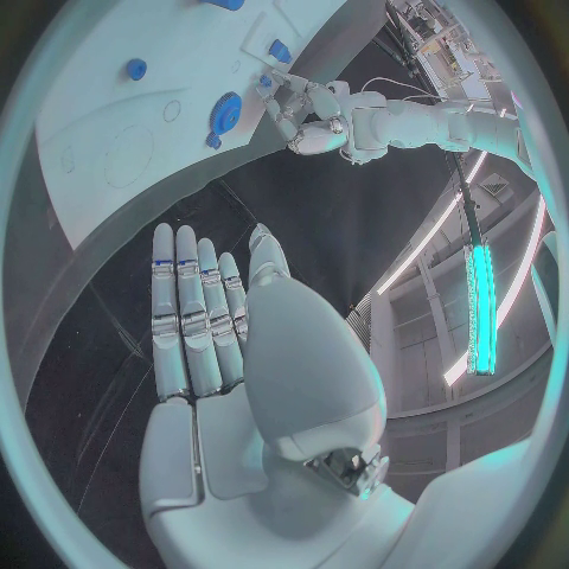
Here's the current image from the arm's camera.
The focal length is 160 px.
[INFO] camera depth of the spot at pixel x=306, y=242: 1030 millimetres
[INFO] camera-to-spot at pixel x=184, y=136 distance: 167 millimetres
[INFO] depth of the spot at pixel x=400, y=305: 2471 millimetres
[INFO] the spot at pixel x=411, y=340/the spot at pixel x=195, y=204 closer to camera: The spot at pixel x=195, y=204
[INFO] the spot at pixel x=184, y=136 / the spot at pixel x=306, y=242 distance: 919 millimetres
